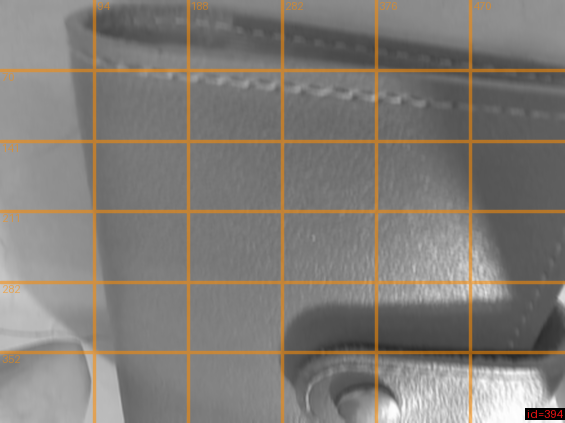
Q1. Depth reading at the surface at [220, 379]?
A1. 8.6 cm

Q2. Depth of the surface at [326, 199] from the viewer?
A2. 6.5 cm

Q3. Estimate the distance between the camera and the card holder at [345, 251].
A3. 6.9 cm

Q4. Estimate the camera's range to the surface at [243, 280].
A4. 7.4 cm

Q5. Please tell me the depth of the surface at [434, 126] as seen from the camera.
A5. 5.9 cm

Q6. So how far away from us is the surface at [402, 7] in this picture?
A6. 7.0 cm

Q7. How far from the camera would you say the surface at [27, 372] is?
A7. 8.2 cm

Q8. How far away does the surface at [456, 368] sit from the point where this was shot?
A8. 7.4 cm

